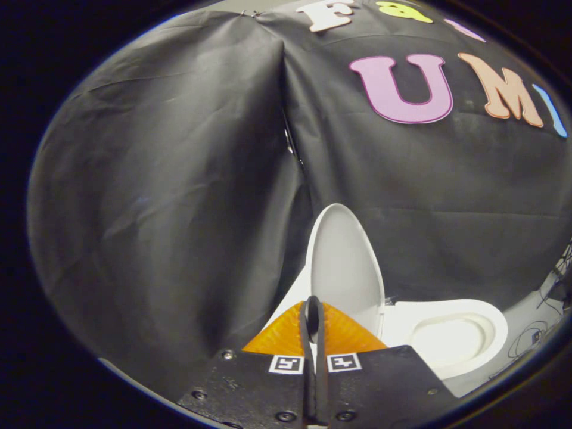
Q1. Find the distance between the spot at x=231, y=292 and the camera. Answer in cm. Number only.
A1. 41.2

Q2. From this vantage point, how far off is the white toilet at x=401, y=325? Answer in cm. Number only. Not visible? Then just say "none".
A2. 40.1

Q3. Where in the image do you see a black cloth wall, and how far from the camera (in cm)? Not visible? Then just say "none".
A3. x=169, y=179, 32.9 centimetres

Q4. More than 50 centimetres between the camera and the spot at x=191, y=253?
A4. No

